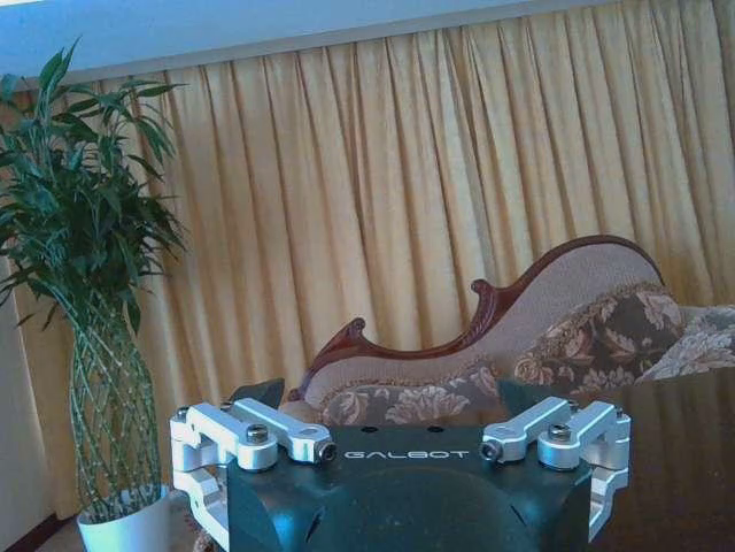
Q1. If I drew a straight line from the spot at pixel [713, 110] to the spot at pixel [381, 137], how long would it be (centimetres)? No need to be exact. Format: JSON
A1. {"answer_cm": 191}

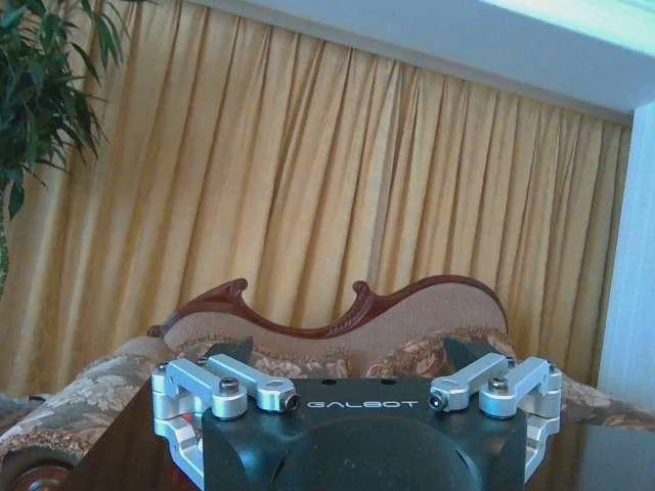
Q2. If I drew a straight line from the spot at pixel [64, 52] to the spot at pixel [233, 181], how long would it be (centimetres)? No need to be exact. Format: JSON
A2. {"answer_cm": 96}

